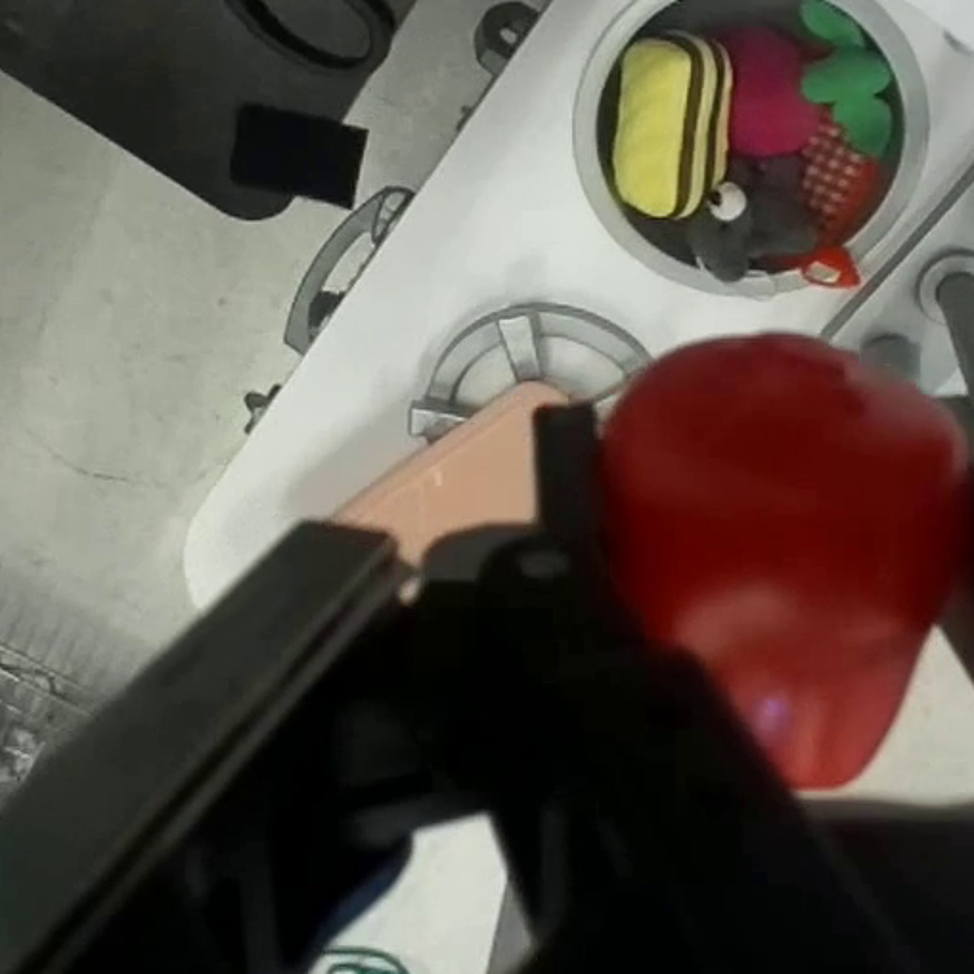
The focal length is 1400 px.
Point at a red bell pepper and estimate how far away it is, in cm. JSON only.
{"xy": [789, 597], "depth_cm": 14.0}
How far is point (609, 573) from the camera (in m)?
0.127
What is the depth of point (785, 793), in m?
0.089
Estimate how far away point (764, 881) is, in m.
0.079
